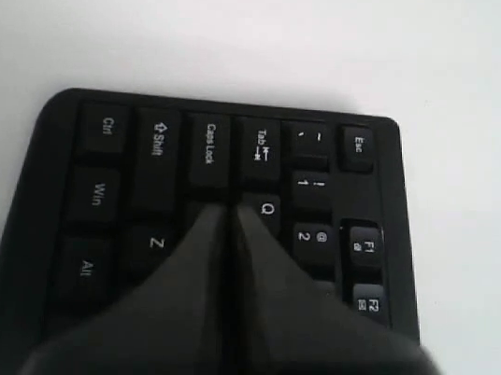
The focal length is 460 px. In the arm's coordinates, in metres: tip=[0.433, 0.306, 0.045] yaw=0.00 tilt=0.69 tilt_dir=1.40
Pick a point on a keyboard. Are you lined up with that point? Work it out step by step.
Keyboard: pixel (123, 168)
Where the gripper would land if it went straight down: (200, 269)
Gap right in the image ≈ -0.030 m
Gap up in the image ≈ 0.034 m
Image right, in the arm's axes = (cos(yaw), sin(yaw)) = (cos(0.00), sin(0.00)) = (1.000, 0.000)
Image up, in the arm's axes = (-sin(yaw), cos(yaw)) = (0.000, 1.000)
Move = gap right * image right + gap up * image up = -0.030 * (1.000, 0.000) + 0.034 * (0.000, 1.000) = (-0.030, 0.034) m
Target = tip + move = (0.433, 0.306) + (-0.030, 0.034) = (0.403, 0.340) m
Length of the move = sqrt((-0.030)^2 + 0.034^2) = 0.045 m
Lined up (within 0.02 m)? 0.045 >= 0.02, so no
